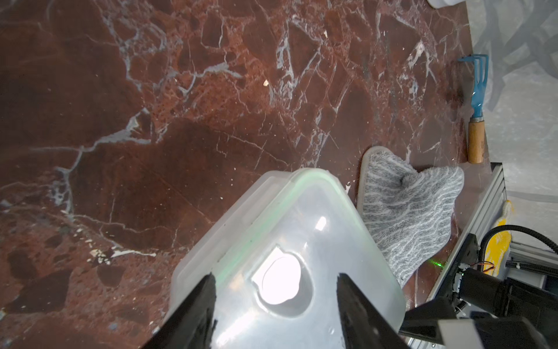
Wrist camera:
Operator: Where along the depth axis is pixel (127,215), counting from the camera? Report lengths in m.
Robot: about 0.141 m
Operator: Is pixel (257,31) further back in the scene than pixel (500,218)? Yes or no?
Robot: no
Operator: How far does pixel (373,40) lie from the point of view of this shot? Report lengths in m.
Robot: about 0.247 m
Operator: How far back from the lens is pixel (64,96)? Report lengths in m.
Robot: about 0.121 m
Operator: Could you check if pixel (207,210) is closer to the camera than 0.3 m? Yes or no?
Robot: yes
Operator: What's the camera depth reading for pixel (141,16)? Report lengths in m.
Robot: about 0.136 m
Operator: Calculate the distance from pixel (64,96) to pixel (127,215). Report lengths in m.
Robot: about 0.079 m
